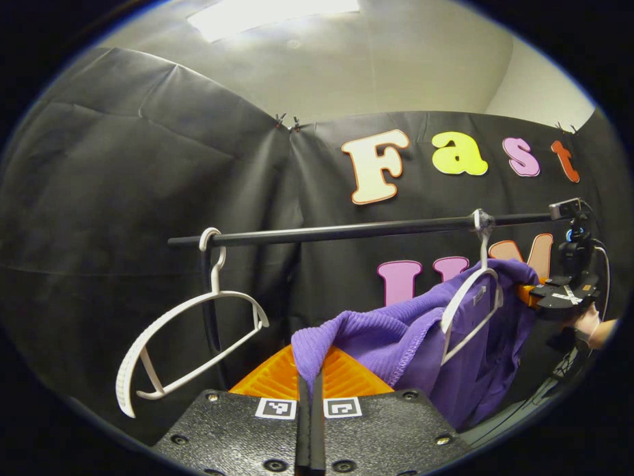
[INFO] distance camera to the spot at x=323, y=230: 23 cm
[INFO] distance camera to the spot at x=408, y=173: 71 cm
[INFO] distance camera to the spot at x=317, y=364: 10 cm
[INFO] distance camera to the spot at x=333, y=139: 85 cm
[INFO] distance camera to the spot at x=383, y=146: 75 cm
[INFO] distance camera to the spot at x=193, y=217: 44 cm
